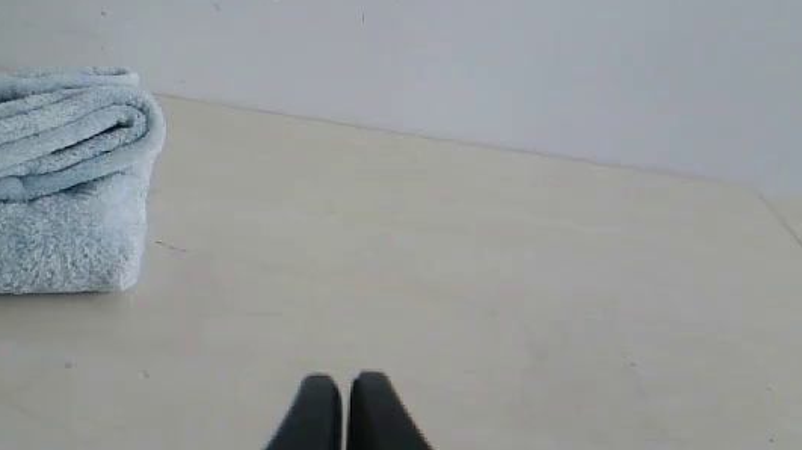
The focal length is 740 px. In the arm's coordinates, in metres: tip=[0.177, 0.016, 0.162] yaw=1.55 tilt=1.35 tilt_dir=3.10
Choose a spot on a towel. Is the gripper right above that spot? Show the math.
Towel: at (8, 184)
Spot straight below the gripper: below the image
Error right in the image ≈ -0.167 m
Error up in the image ≈ 0.266 m
Image right, in the arm's axes = (cos(yaw), sin(yaw)) = (cos(1.55), sin(1.55)) = (0.021, 1.000)
Image up, in the arm's axes = (-sin(yaw), cos(yaw)) = (-1.000, 0.021)
Move = error right * image right + error up * image up = -0.167 * (0.021, 1.000) + 0.266 * (-1.000, 0.021) = (-0.270, -0.161) m
New position = tip + move = (0.177, 0.016) + (-0.270, -0.161) = (-0.093, -0.145) m
Distance to move = sqrt((-0.270)^2 + (-0.161)^2) = 0.314 m
Lined up (within 0.02 m)? 0.314 >= 0.02, so no
